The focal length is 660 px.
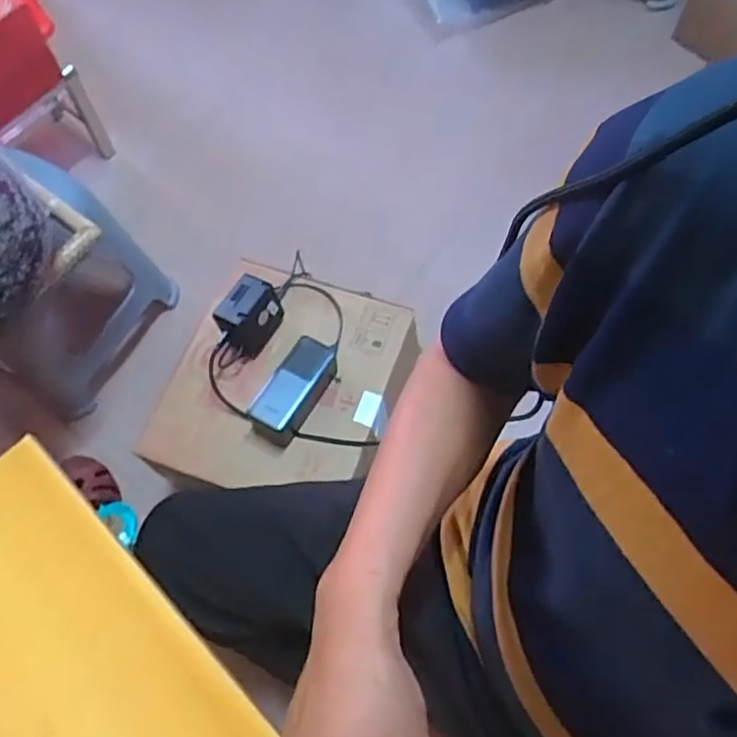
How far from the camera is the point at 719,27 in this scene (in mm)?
1266

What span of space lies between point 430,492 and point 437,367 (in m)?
0.08

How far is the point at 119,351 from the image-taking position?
1.08 meters

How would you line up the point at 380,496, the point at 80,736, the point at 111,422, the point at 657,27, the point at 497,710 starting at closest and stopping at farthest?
the point at 380,496 < the point at 80,736 < the point at 497,710 < the point at 111,422 < the point at 657,27

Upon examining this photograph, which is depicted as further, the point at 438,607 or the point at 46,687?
the point at 438,607

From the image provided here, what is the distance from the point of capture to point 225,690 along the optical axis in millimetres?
470

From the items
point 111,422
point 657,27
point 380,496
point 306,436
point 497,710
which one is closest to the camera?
point 380,496

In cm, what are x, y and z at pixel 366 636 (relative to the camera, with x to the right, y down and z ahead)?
(-0.1, 14.8, 36.7)

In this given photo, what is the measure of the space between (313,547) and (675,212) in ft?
1.50

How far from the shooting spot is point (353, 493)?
653 mm

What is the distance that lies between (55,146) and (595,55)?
128.1 centimetres

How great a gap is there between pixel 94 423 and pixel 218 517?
1.852 feet

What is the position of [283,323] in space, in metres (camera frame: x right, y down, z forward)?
(-0.116, -0.061, 0.886)

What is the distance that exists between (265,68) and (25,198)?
121.2 centimetres

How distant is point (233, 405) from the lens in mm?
848

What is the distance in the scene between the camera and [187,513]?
652mm

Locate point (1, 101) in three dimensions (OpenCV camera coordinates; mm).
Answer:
(-680, -494, 1196)

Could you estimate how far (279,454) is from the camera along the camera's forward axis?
2.676 feet

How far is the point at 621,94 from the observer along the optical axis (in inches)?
65.44

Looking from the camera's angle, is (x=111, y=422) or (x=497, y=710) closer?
(x=497, y=710)

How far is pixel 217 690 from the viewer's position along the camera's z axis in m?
0.47

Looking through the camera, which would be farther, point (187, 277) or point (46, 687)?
point (187, 277)

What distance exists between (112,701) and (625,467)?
402 mm
